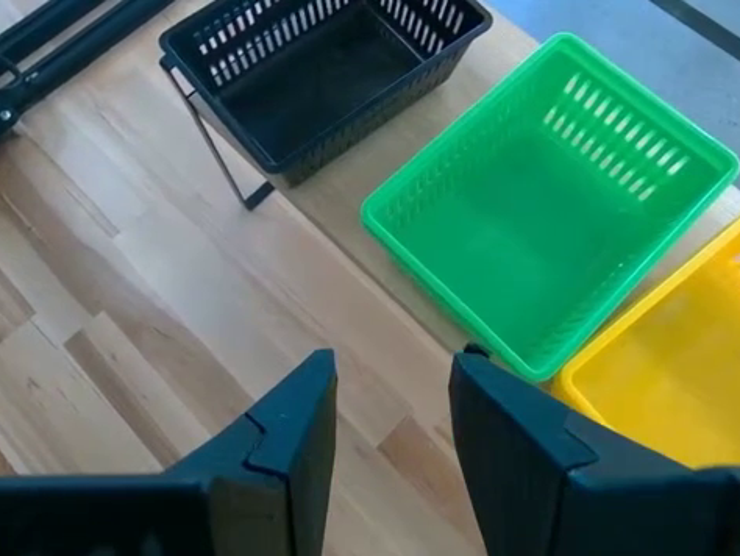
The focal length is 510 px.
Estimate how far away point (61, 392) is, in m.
0.42
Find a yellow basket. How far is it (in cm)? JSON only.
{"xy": [704, 375], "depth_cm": 27.4}
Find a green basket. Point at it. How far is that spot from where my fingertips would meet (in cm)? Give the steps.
Where the fingertips would meet: at (396, 369), depth ~ 10.9 cm
Green basket: at (542, 203), depth ~ 30.0 cm
Forward = object depth - fingertip depth = 30.0 - 10.9 = 19.1 cm
Right of the fingertips ~ 10.5 cm
Down from the fingertips ~ -6.5 cm
Straight-line distance = sqrt(forward**2 + right**2 + down**2) = sqrt(19.1**2 + 10.5**2 + (-6.5)**2) = 22.7 cm
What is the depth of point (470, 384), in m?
0.09
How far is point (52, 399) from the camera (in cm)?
42.0
